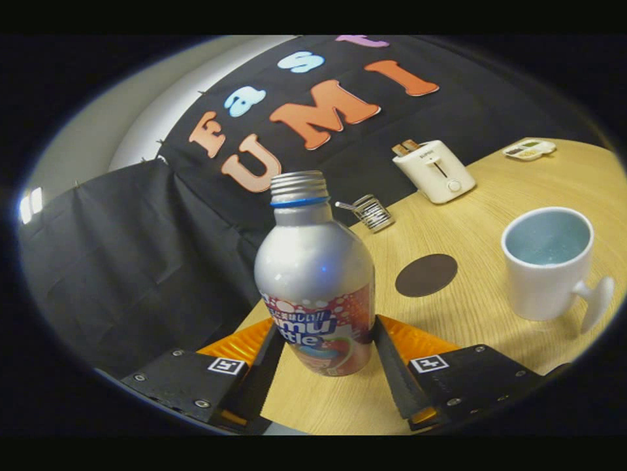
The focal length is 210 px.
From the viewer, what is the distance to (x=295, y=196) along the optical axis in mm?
98

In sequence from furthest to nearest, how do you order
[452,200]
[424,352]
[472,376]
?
[452,200]
[424,352]
[472,376]

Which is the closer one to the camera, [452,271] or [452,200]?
[452,271]

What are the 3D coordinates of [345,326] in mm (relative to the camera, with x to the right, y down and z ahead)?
(17, 56, 104)

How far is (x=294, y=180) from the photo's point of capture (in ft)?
0.32

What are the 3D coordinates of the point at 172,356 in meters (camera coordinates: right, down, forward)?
(-0.068, 0.063, 0.067)

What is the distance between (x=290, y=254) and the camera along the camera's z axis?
9.7 centimetres

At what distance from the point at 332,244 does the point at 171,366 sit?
0.332 feet

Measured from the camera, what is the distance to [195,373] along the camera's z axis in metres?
0.06

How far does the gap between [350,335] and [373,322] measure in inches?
0.96

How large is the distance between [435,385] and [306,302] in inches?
2.83

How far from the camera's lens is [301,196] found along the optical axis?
98 millimetres

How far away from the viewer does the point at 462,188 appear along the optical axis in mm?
346

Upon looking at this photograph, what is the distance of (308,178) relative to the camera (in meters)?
0.10

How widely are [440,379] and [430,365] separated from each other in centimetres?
1.1

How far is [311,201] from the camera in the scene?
9.8 centimetres

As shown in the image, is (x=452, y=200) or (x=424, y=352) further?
(x=452, y=200)

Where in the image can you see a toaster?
(436, 171)
